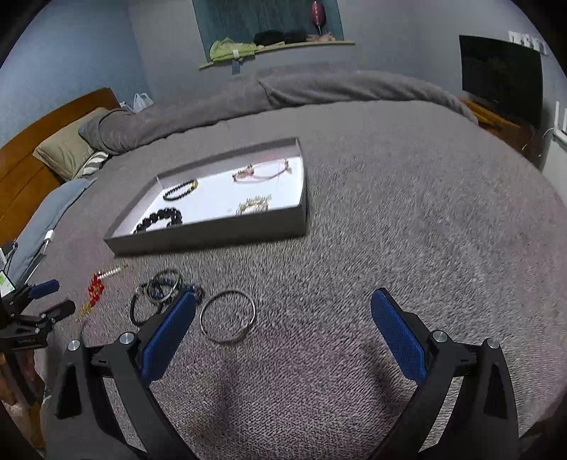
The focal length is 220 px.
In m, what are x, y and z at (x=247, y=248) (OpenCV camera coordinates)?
(-0.033, 0.016, 0.213)

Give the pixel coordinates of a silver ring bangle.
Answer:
(227, 320)

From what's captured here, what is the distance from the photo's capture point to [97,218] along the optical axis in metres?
0.395

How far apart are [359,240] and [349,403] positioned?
0.450ft

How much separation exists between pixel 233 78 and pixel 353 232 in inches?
50.75

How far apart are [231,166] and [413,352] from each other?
36.6 cm

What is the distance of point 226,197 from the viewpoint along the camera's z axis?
11.83 inches

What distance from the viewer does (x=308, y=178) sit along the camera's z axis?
29.1 centimetres

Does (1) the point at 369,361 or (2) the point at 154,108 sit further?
(2) the point at 154,108

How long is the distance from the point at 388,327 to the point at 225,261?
0.526ft

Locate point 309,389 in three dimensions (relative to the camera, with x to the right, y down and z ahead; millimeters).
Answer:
(19, 107, 119)

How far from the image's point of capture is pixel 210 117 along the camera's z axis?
0.719 metres

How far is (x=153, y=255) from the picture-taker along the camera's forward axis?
9.43 inches

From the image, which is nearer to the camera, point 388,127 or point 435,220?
point 435,220

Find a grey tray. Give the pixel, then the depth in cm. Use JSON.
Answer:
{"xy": [212, 237], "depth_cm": 21.9}

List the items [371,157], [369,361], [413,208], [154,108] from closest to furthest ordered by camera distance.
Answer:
1. [369,361]
2. [413,208]
3. [371,157]
4. [154,108]

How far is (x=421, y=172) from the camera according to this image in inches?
9.85

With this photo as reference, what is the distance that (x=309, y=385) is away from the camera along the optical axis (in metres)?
0.121

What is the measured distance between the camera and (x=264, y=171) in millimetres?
330
